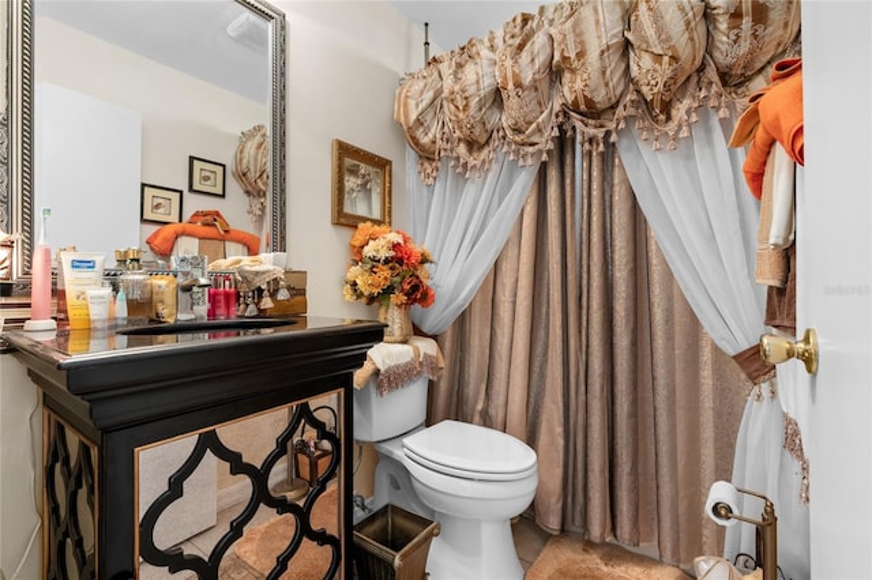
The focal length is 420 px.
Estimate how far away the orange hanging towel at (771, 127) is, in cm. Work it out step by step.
Edges: (799, 57), (756, 199)
Physical span ≈ 36.2 cm
Span in the image = √((799 − 756)² + (199 − 57)²) = 148 px
Depth = focal length × physical span ÷ span in the image = 420 × 36.2 ÷ 148 = 102.7 cm
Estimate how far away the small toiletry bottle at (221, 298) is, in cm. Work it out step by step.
Edges: (220, 275), (221, 317)
Physical span ≈ 13.4 cm
Span in the image = √((221 − 220)² + (317 − 275)²) = 42 px
Depth = focal length × physical span ÷ span in the image = 420 × 13.4 ÷ 42 = 134.0 cm
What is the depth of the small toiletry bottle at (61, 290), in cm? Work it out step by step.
Edges: (68, 246), (59, 323)
Physical span ≈ 19.7 cm
Span in the image = √((68 − 59)² + (323 − 246)²) = 78 px
Depth = focal length × physical span ÷ span in the image = 420 × 19.7 ÷ 78 = 106.1 cm
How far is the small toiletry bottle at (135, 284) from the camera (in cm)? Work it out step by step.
Edges: (132, 248), (137, 319)
Physical span ≈ 19.9 cm
Span in the image = √((137 − 132)² + (319 − 248)²) = 71 px
Depth = focal length × physical span ÷ span in the image = 420 × 19.9 ÷ 71 = 117.7 cm
